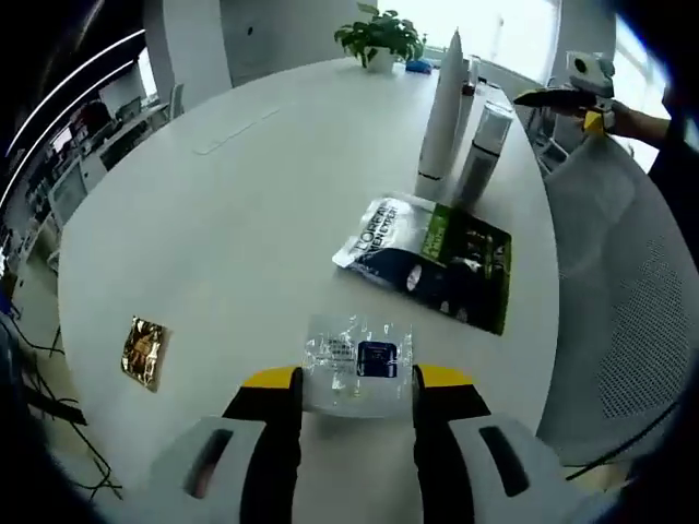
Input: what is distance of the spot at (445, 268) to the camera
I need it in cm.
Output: Around 18.9 centimetres
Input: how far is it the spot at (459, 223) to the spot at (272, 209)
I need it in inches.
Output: Around 7.8 inches
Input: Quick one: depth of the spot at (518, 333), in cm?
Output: Around 15.7 centimetres
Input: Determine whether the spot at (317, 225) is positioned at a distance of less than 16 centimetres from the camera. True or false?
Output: False
